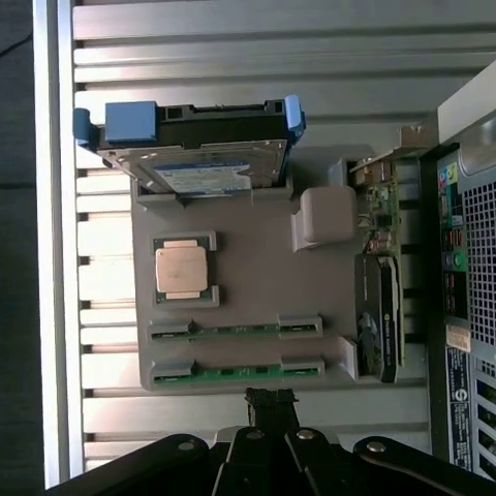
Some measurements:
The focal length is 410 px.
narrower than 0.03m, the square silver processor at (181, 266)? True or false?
False.
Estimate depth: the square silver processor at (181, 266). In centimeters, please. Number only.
34.4
